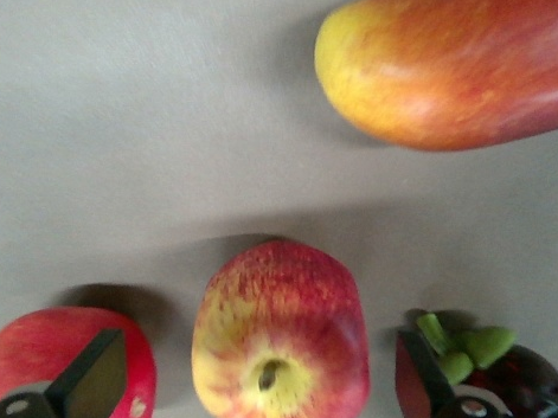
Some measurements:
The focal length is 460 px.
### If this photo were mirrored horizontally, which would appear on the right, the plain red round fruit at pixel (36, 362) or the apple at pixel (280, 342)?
the plain red round fruit

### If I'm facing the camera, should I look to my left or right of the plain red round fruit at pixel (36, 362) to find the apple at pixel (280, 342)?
left

